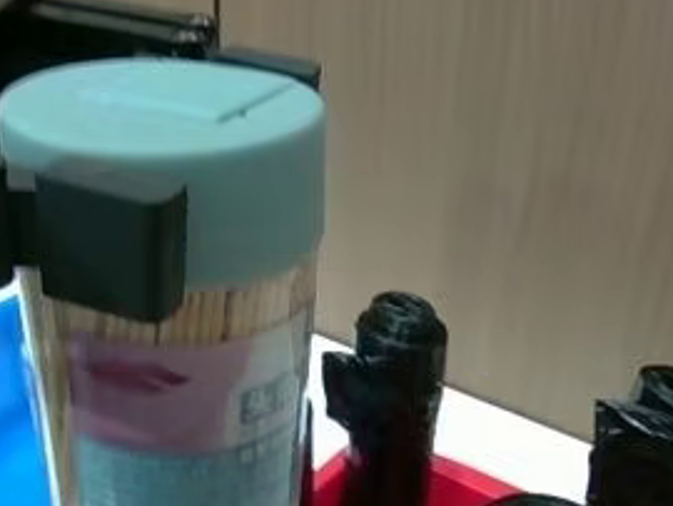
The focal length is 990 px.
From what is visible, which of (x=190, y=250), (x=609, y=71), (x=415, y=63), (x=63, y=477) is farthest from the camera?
(x=415, y=63)

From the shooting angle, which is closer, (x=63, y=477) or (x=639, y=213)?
(x=63, y=477)

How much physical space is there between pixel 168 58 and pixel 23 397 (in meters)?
0.477

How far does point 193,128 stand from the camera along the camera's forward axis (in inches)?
5.51

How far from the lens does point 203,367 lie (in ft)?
0.482

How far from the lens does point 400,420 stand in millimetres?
419

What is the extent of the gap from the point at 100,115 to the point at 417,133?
19.10 inches

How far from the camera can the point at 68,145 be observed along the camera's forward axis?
0.434 feet

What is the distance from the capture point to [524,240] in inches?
23.54

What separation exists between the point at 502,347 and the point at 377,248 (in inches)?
4.17

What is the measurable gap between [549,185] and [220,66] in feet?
1.386

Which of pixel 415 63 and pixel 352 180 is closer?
pixel 415 63

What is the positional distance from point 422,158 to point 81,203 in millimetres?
504

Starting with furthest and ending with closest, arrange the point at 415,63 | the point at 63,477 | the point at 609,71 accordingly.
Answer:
the point at 415,63 → the point at 609,71 → the point at 63,477

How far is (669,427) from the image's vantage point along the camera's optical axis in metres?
0.356

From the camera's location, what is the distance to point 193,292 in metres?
0.141

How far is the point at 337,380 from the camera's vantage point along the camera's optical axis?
0.422 m

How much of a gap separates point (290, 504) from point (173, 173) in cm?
7.3

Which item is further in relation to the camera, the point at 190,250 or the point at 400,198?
the point at 400,198

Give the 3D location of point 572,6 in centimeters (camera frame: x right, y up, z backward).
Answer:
(12.2, 12.7, -53.7)

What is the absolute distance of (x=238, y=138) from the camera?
0.452 feet

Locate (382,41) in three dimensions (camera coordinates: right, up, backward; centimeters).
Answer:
(2.7, 12.5, -61.1)

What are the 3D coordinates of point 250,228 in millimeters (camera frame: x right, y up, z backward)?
(-12, 3, -141)
